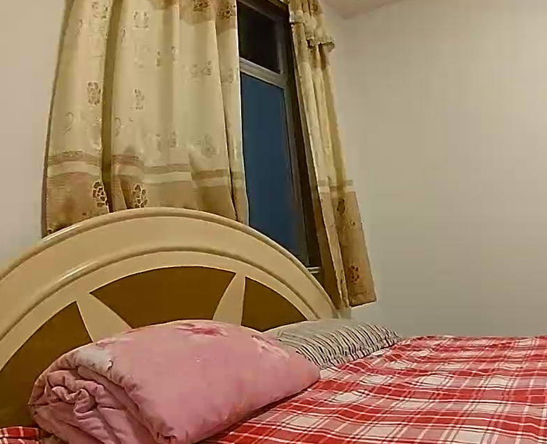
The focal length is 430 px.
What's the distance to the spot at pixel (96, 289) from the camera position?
114.6 centimeters.

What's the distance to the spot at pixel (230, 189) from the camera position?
171.3 centimeters.

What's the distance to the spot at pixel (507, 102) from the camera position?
215.7 centimeters.

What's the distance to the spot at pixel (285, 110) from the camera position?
224.8 centimeters.

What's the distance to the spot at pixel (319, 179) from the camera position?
211.8 centimeters.

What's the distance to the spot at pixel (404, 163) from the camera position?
245.3 centimeters.

